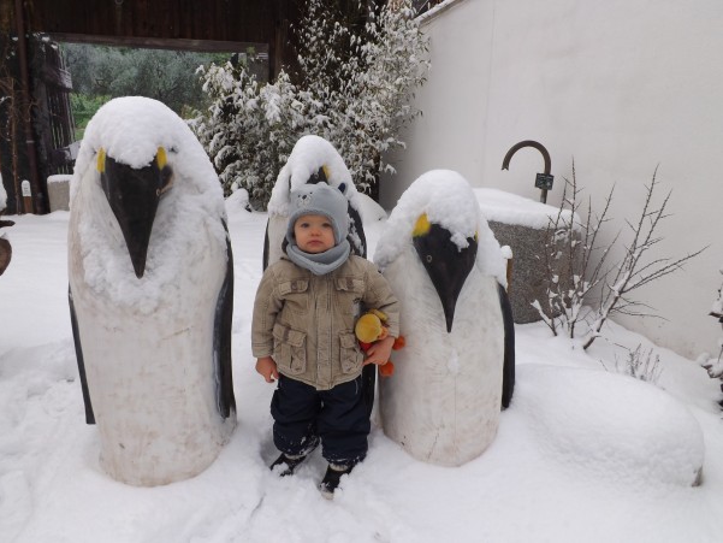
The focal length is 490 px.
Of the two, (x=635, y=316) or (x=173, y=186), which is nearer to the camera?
(x=173, y=186)

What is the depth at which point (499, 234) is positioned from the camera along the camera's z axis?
345 cm

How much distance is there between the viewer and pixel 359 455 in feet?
6.15

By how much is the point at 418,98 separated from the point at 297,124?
6.06 feet

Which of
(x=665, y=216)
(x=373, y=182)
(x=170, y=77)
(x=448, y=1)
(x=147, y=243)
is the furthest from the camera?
(x=170, y=77)

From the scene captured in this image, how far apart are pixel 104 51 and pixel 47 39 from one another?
9.55m

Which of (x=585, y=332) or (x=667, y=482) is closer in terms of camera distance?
(x=667, y=482)

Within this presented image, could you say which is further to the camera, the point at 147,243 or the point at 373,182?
the point at 373,182

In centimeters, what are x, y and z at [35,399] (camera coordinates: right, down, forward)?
(-149, 58, 224)

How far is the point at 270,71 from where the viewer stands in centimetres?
767

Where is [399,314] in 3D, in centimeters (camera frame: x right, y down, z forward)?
(14, 16, 181)

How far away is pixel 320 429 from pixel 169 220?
0.94 m

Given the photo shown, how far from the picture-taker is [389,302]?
1721 mm

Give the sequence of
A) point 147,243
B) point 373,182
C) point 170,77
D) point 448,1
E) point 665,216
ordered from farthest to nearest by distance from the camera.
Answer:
point 170,77, point 373,182, point 448,1, point 665,216, point 147,243

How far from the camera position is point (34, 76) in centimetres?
675

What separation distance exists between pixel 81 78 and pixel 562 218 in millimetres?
15969

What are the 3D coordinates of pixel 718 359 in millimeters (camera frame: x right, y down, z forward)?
(1884, 463, 2585)

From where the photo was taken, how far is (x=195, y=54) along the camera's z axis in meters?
15.8

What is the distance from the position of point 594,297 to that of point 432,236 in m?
2.67

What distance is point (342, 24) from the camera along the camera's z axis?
7093 mm

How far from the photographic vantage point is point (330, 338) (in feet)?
5.62

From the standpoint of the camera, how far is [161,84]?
15.7m

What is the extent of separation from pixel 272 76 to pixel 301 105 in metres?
1.25
